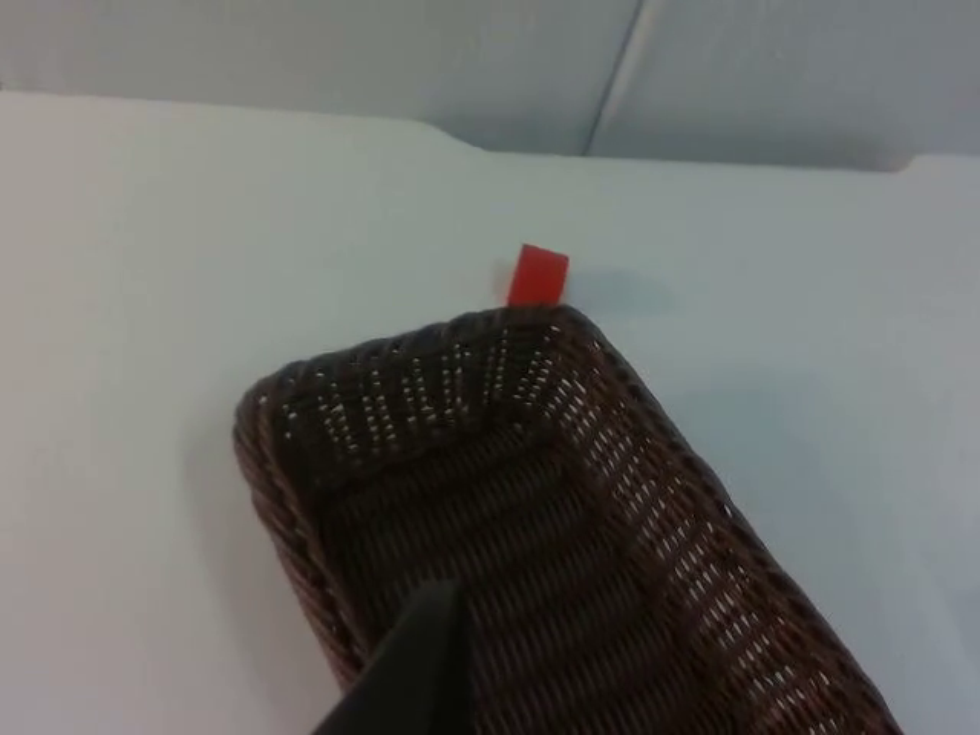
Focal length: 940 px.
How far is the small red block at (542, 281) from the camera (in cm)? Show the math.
Physical size ~ 2.9 cm
Endpoints: (515, 273), (562, 287)
Apparent size = sqrt((562 - 515)**2 + (287 - 273)**2) = 49 px
Depth = focal length * physical size / apparent size = 940 * 2.9 / 49 = 55.6 cm
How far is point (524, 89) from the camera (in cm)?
65.9
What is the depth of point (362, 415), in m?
0.45
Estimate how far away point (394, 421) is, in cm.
46.2
